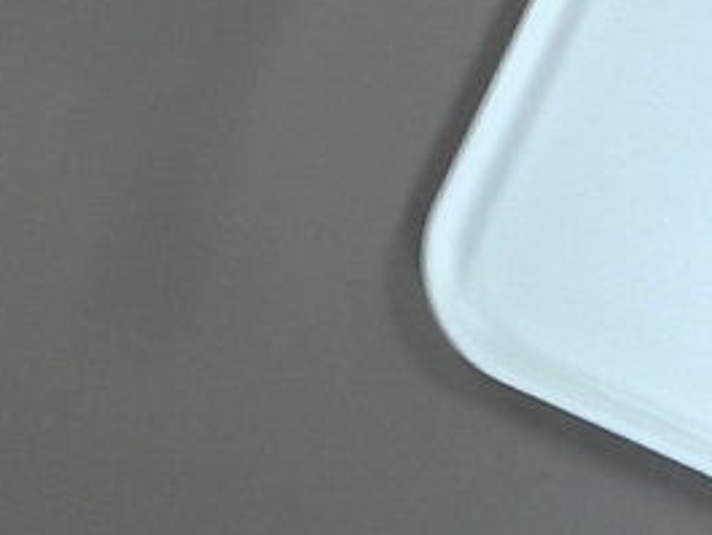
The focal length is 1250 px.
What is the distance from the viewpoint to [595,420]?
12.47 inches

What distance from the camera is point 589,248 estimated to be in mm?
327

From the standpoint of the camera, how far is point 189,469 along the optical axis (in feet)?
1.051

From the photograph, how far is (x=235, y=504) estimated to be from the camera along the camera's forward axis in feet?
1.052

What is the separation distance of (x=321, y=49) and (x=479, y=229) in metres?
0.063

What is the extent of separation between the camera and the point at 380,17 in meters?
0.329

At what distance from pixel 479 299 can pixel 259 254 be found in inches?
2.28

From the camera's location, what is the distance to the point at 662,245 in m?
0.328

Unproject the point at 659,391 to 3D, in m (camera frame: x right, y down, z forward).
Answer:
(0.079, 0.032, 0.326)

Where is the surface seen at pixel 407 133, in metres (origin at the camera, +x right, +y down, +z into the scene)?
(0.013, -0.035, 0.327)

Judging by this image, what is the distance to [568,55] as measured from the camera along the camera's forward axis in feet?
1.080

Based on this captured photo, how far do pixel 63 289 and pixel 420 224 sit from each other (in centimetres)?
9.3

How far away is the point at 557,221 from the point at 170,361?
0.348 ft

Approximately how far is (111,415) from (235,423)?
31mm

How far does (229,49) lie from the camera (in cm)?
32.6

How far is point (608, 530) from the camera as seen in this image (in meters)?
0.324

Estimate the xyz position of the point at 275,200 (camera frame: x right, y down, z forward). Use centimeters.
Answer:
(-2.1, -1.8, 32.5)

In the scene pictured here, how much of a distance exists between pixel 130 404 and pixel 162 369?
12mm
